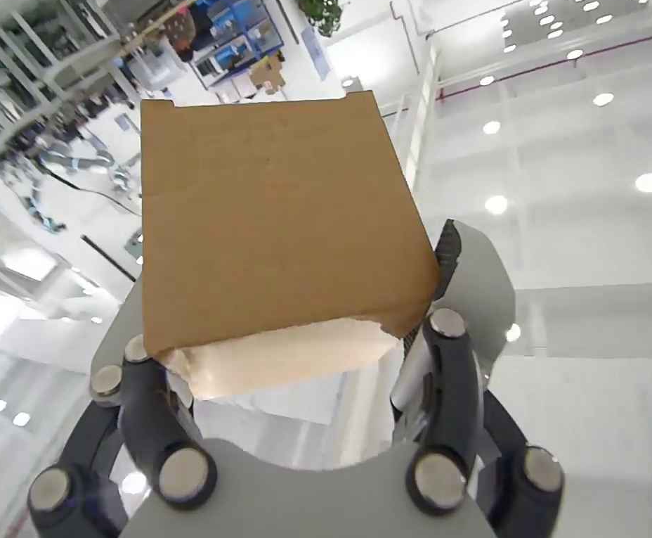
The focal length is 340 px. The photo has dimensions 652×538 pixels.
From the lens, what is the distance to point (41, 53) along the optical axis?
3.036m

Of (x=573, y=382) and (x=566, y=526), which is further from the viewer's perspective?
(x=573, y=382)

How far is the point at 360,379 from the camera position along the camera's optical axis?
3635mm

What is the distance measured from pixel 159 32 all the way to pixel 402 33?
5.613m

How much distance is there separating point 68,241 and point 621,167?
8466mm

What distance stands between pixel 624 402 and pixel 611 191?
2673 millimetres

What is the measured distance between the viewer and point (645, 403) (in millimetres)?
2873

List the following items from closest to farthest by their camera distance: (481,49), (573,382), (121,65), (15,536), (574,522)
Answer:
1. (574,522)
2. (573,382)
3. (121,65)
4. (15,536)
5. (481,49)

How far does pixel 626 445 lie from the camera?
9.199ft

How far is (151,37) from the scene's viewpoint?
3329 mm

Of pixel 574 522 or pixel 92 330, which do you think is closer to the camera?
pixel 574 522

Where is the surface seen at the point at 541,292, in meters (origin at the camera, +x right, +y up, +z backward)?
(2.518, -0.280, -4.013)

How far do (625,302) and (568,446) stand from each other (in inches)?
65.76

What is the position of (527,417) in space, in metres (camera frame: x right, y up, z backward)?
(1.952, -1.455, -3.352)

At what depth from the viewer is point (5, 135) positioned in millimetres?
2718

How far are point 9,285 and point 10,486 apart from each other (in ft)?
11.349

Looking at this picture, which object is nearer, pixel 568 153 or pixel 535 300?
pixel 535 300

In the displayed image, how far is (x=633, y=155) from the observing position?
4257mm

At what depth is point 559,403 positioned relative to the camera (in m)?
3.258

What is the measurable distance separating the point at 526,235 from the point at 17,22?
6055 mm

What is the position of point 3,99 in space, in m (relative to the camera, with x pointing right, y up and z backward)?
(-3.081, 1.604, -2.852)

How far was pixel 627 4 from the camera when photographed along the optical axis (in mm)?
6181

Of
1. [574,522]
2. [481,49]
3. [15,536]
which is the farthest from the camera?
[481,49]
